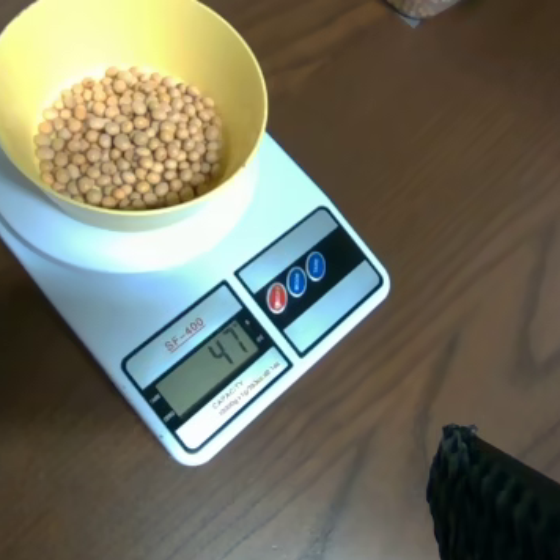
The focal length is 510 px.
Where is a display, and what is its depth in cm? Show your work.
Location: (228, 348)
Endpoints: (167, 400), (247, 334)
Size in the image = sqrt((247 - 167)^2 + (400 - 334)^2) = 104 px
Actual size: about 5.1 cm
Distance from the camera = focal length * actual size / size in the image = 510 * 5.1 / 104 = 25.0 cm
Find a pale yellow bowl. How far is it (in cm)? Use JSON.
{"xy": [68, 38], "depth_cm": 24.3}
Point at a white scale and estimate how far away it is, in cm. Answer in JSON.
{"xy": [206, 304], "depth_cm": 25.7}
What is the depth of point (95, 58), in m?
0.260
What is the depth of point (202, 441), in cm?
23.9
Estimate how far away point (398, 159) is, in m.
0.333
